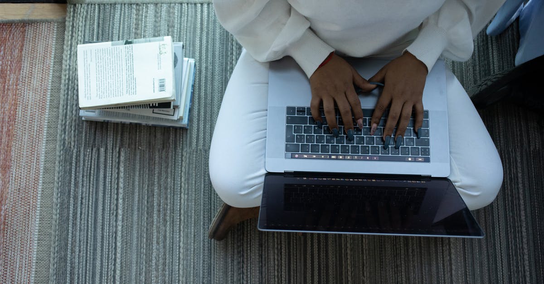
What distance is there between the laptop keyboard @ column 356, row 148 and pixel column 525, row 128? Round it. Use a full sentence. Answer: Going straight from the laptop keyboard @ column 356, row 148 to pixel column 525, row 128 covers 2 feet.
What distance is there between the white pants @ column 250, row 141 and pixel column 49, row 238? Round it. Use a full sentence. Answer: Going straight from the white pants @ column 250, row 141 to pixel column 49, row 238 covers 2 feet.
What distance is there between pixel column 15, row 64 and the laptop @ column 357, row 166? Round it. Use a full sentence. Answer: Going straight from pixel column 15, row 64 to the laptop @ column 357, row 166 covers 3 feet.
